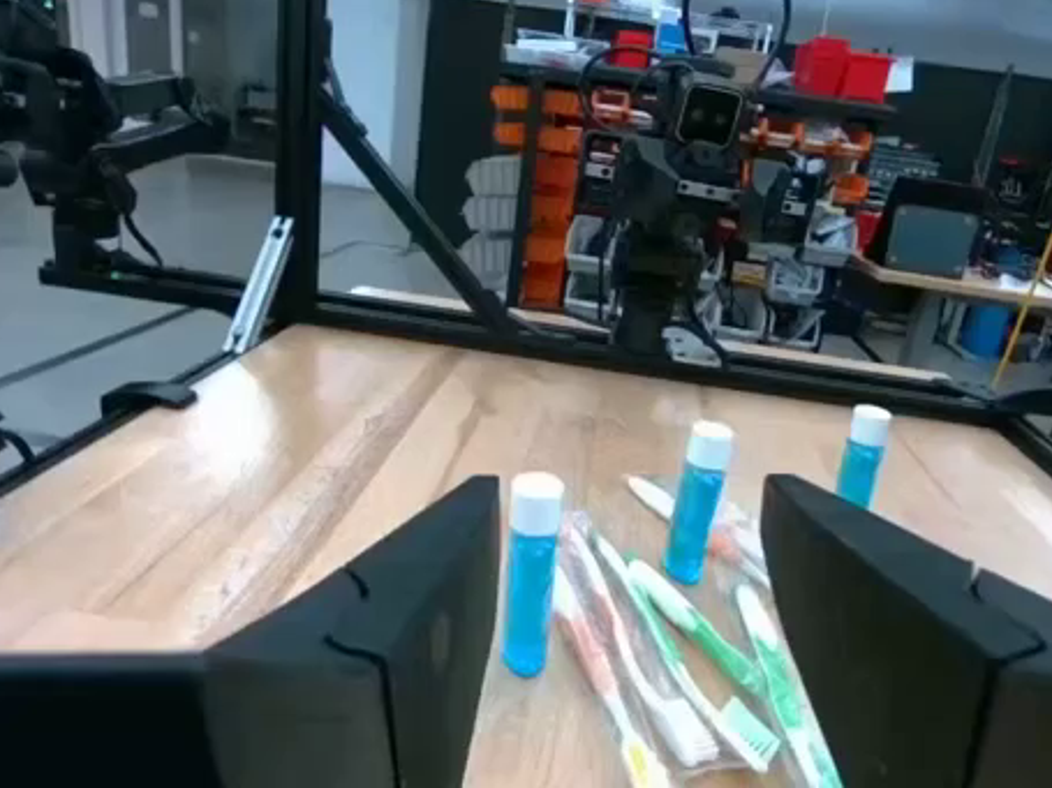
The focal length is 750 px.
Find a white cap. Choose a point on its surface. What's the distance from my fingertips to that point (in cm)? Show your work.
Where the fingertips would meet: pixel (631, 502), depth ≈ 10.9 cm
White cap: pixel (537, 486), depth ≈ 32.2 cm
Forward = object depth − fingertip depth = 32.2 − 10.9 = 21.3 cm
Right of the fingertips ≈ -2.0 cm
Down from the fingertips ≈ 3.0 cm
Distance = √(forward² + right² + down²) = √(21.3² + (-2.0)² + 3.0²) = 21.6 cm
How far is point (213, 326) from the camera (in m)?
0.804
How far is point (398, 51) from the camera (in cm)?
500.9
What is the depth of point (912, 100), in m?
4.573
